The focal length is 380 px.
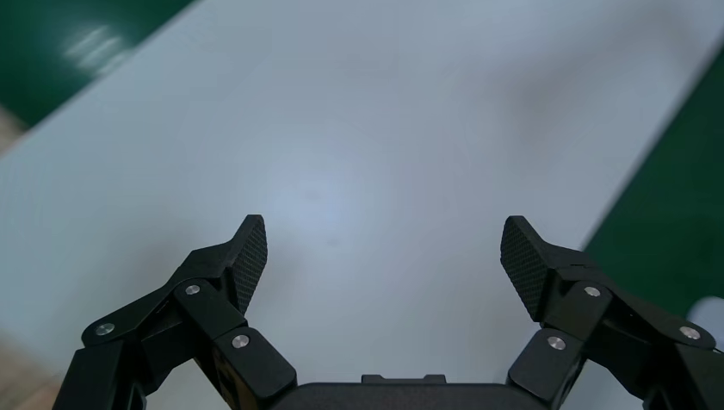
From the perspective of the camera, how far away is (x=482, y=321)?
519mm

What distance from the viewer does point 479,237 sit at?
51.4 centimetres

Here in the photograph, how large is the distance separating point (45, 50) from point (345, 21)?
0.284 meters

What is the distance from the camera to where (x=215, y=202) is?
38.4 cm

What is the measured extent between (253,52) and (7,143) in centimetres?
22.7

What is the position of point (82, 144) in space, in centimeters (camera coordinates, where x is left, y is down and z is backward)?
(25.3, -5.5, -33.7)

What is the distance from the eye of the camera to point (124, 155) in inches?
13.79

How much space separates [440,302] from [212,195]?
31.1 cm

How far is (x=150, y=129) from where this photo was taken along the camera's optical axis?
35.7 centimetres

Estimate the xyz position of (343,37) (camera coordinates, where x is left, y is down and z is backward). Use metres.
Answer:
(0.020, -0.189, -0.424)

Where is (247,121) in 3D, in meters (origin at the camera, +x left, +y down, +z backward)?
(0.119, -0.087, -0.391)

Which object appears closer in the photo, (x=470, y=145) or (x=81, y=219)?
(x=81, y=219)

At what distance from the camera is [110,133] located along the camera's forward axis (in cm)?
34.5

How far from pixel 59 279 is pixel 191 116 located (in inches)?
7.48

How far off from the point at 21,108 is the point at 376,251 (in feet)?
1.196

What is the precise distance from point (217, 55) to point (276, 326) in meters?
0.289

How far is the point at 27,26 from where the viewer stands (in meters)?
0.317

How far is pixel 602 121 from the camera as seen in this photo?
23.15 inches

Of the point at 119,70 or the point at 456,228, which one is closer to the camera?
the point at 119,70

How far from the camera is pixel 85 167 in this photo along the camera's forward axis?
0.339m

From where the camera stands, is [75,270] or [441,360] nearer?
[75,270]
